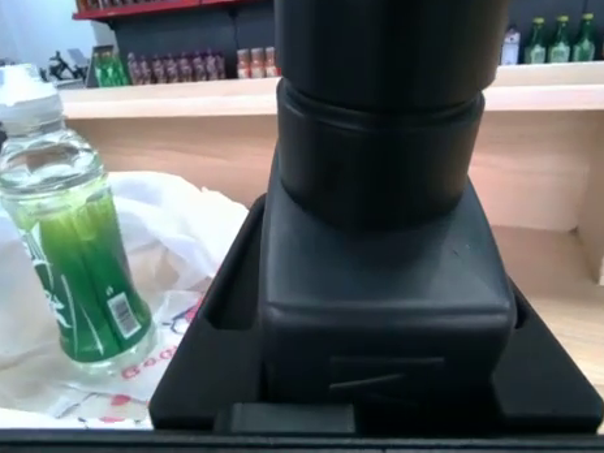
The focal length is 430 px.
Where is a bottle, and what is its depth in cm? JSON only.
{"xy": [69, 266], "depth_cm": 28.8}
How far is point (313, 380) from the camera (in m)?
0.06
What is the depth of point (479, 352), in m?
0.06
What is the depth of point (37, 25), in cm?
281.3
